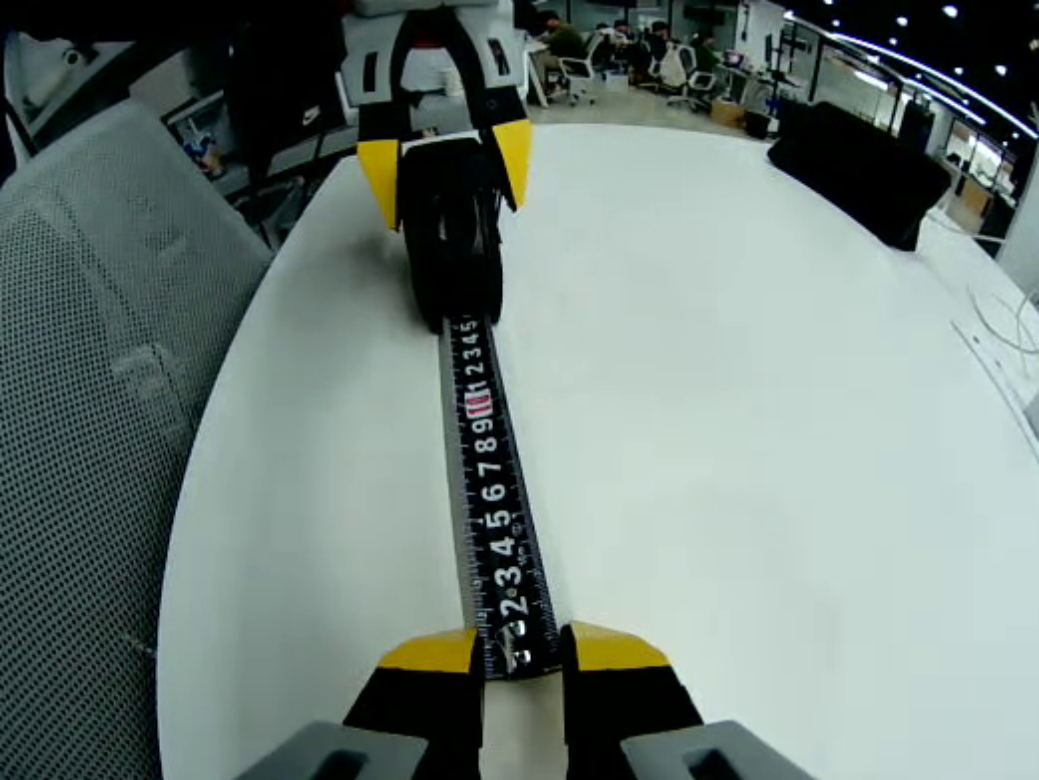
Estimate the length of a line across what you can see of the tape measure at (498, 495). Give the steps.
Actual size ≈ 2.5 cm
Edge pixels: (455, 505), (525, 490)
Apparent size = √((525 - 455)² + (505 - 490)²) = 72 px
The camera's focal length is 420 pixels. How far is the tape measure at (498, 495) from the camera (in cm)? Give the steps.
Depth = focal length × actual size / apparent size = 420 × 2.5 / 72 = 14.6 cm
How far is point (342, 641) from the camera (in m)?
0.12
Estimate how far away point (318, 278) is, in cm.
25.7
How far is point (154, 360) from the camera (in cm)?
18.3
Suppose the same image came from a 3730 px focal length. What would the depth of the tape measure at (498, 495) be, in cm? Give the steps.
Depth = focal length × actual size / apparent size = 3730 × 2.5 / 72 = 129.5 cm
